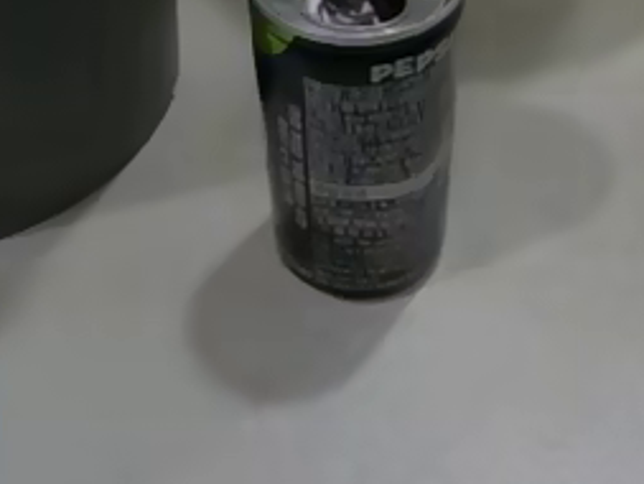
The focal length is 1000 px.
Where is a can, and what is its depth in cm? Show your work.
Location: (350, 34)
Edges: (260, 99), (454, 99)
Size in pixels = 454 − 260 = 194 px
Actual size ≈ 4.8 cm
Depth = focal length × actual size ÷ size in pixels = 1000 × 4.8 ÷ 194 = 24.7 cm
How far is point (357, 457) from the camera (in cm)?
25.8
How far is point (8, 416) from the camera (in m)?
0.267
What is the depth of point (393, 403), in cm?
26.9
